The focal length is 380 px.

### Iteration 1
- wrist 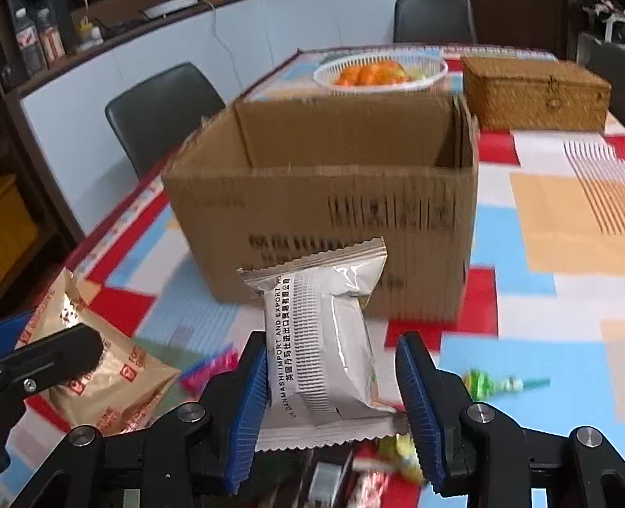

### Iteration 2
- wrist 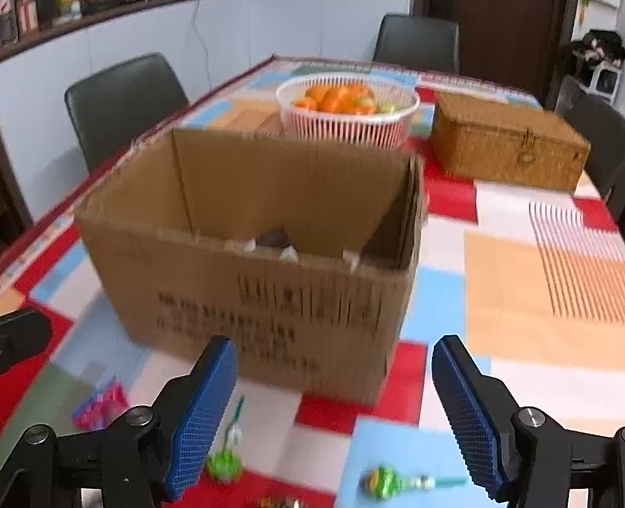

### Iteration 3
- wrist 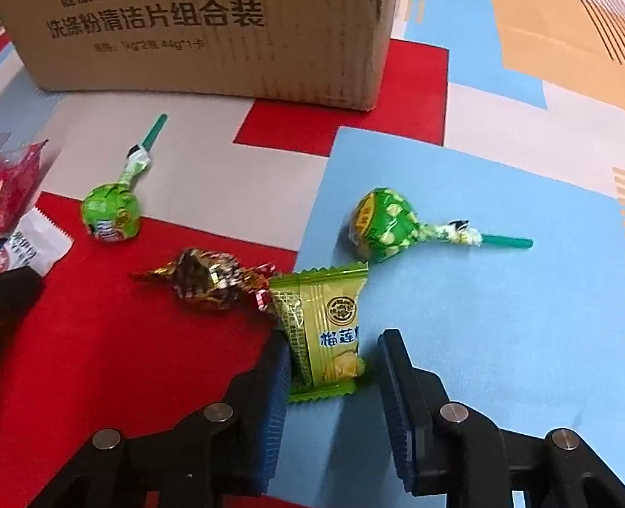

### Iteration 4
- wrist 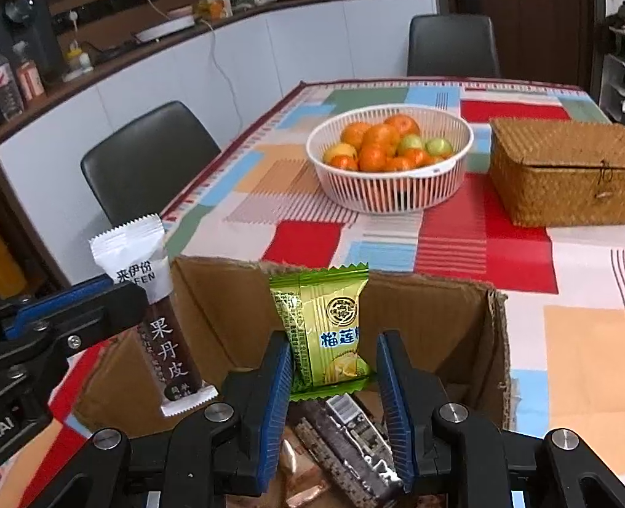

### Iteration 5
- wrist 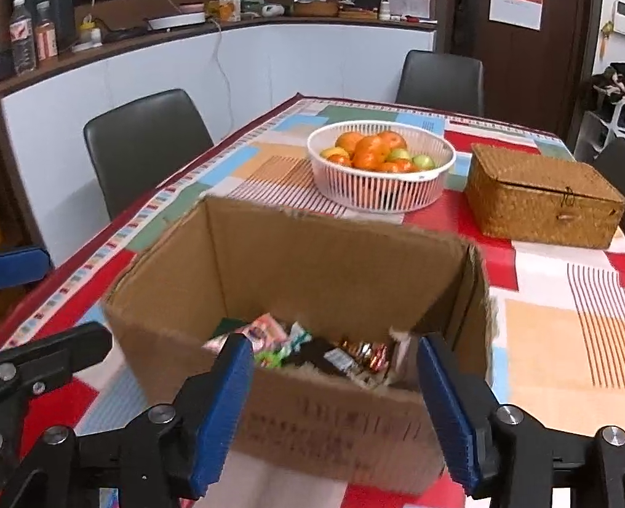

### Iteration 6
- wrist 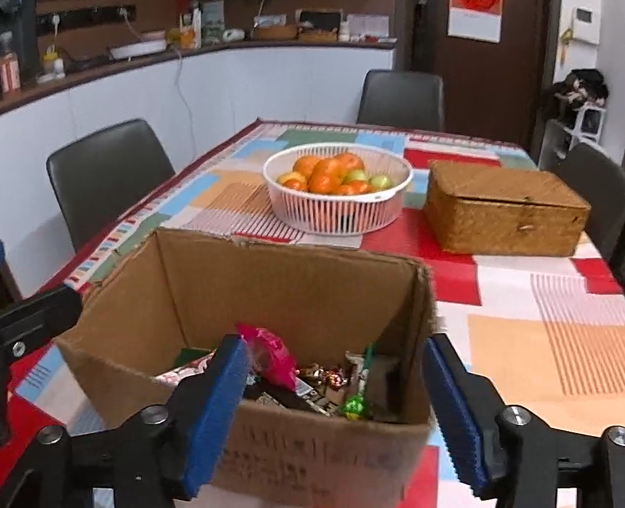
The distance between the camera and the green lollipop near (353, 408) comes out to twenty-nine centimetres.
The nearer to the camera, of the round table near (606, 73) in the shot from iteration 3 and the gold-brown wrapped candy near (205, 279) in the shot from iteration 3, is the gold-brown wrapped candy.
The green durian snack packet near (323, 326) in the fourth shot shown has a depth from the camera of eleven centimetres.
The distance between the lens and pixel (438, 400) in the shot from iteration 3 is eight centimetres.
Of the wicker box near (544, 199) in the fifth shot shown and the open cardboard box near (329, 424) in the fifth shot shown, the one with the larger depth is the wicker box.
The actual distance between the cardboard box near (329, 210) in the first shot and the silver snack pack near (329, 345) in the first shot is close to fifteen centimetres.
